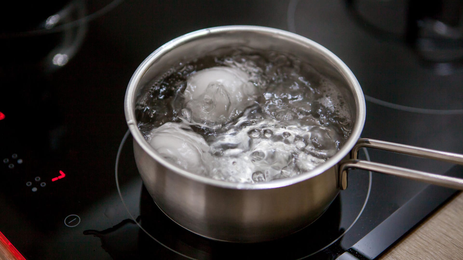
(1) 0.1 metres wide hole, the white egg at column 218, row 95 pass or not
Write 1 for yes and 0 for no.
Solution: 1
